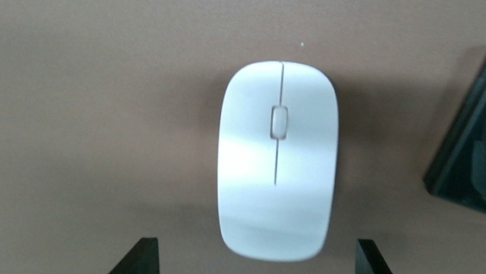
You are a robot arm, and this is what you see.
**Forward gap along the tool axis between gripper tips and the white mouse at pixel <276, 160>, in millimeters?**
6 mm

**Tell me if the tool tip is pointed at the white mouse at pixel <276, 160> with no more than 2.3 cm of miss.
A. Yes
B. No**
B

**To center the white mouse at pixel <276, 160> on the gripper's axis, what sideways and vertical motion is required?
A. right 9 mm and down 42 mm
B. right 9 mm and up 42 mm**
B

